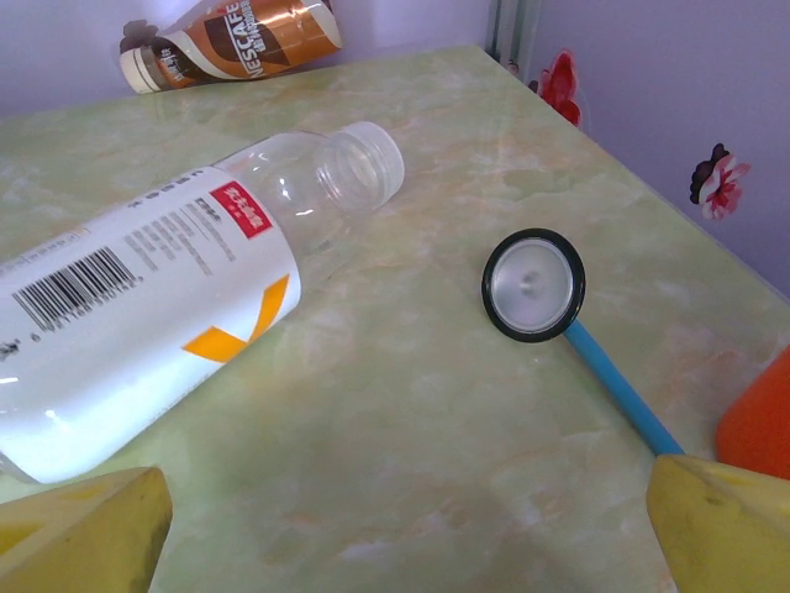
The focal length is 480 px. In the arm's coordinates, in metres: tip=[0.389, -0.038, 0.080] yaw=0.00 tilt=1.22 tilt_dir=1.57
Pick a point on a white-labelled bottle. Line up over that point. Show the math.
White-labelled bottle: pixel (161, 309)
Spot straight below the gripper: (411, 583)
Offset right in the image ~ -0.075 m
Offset up in the image ~ 0.063 m
Image right, in the arm's axes = (cos(yaw), sin(yaw)) = (cos(0.00), sin(0.00)) = (1.000, 0.000)
Image up, in the arm's axes = (-sin(yaw), cos(yaw)) = (0.000, 1.000)
Move = offset right * image right + offset up * image up = -0.075 * (1.000, 0.000) + 0.063 * (0.000, 1.000) = (-0.075, 0.063) m
New position = tip + move = (0.389, -0.038) + (-0.075, 0.063) = (0.314, 0.025) m
Length of the move = sqrt((-0.075)**2 + 0.063**2) = 0.098 m
Already lined up (within 0.02 m)? 0.098 >= 0.02, so no
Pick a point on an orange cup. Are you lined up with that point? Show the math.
Orange cup: pixel (759, 420)
Spot straight below the gripper: (411, 583)
Offset right in the image ~ 0.110 m
Offset up in the image ~ 0.037 m
Image right, in the arm's axes = (cos(yaw), sin(yaw)) = (cos(0.00), sin(0.00)) = (1.000, 0.000)
Image up, in the arm's axes = (-sin(yaw), cos(yaw)) = (0.000, 1.000)
Move = offset right * image right + offset up * image up = 0.110 * (1.000, 0.000) + 0.037 * (0.000, 1.000) = (0.110, 0.037) m
New position = tip + move = (0.389, -0.038) + (0.110, 0.037) = (0.499, -0.001) m
Length of the move = sqrt(0.110**2 + 0.037**2) = 0.116 m
Lined up (within 0.02 m)? 0.116 >= 0.02, so no
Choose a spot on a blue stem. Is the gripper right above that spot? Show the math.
Blue stem: pixel (623, 389)
Spot straight below the gripper: (411, 583)
Offset right in the image ~ 0.079 m
Offset up in the image ~ 0.059 m
Image right, in the arm's axes = (cos(yaw), sin(yaw)) = (cos(0.00), sin(0.00)) = (1.000, 0.000)
Image up, in the arm's axes = (-sin(yaw), cos(yaw)) = (0.000, 1.000)
Move = offset right * image right + offset up * image up = 0.079 * (1.000, 0.000) + 0.059 * (0.000, 1.000) = (0.079, 0.059) m
New position = tip + move = (0.389, -0.038) + (0.079, 0.059) = (0.468, 0.021) m
Length of the move = sqrt(0.079**2 + 0.059**2) = 0.099 m
Lined up (within 0.02 m)? 0.099 >= 0.02, so no
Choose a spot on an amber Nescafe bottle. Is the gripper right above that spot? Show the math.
Amber Nescafe bottle: pixel (235, 43)
Spot straight below the gripper: (411, 583)
Offset right in the image ~ -0.116 m
Offset up in the image ~ 0.330 m
Image right, in the arm's axes = (cos(yaw), sin(yaw)) = (cos(0.00), sin(0.00)) = (1.000, 0.000)
Image up, in the arm's axes = (-sin(yaw), cos(yaw)) = (0.000, 1.000)
Move = offset right * image right + offset up * image up = -0.116 * (1.000, 0.000) + 0.330 * (0.000, 1.000) = (-0.116, 0.330) m
New position = tip + move = (0.389, -0.038) + (-0.116, 0.330) = (0.273, 0.292) m
Length of the move = sqrt((-0.116)**2 + 0.330**2) = 0.350 m
Lined up (within 0.02 m)? 0.350 >= 0.02, so no
